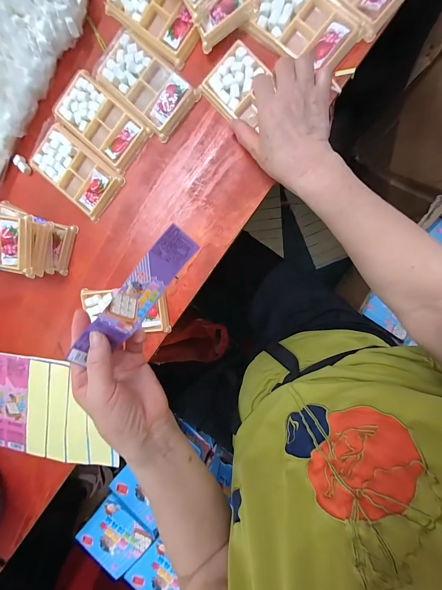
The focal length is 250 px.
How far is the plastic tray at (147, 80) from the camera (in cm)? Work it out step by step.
Endpoints: (107, 49), (183, 118)
Real span ≈ 13.9 cm
Span in the image = √((183 − 107)² + (118 − 49)²) = 103 px
Depth = focal length × real span / span in the image = 250 × 13.9 / 103 = 33.7 cm
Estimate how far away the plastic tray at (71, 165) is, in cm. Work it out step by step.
Endpoints: (41, 141), (111, 200)
Real span ≈ 13.6 cm
Span in the image = √((111 − 41)² + (200 − 141)²) = 92 px
Depth = focal length × real span / span in the image = 250 × 13.6 / 92 = 37.0 cm
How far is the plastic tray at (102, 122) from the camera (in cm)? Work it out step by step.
Endpoints: (66, 89), (137, 153)
Real span ≈ 13.5 cm
Span in the image = √((137 − 66)² + (153 − 89)²) = 96 px
Depth = focal length × real span / span in the image = 250 × 13.5 / 96 = 35.2 cm
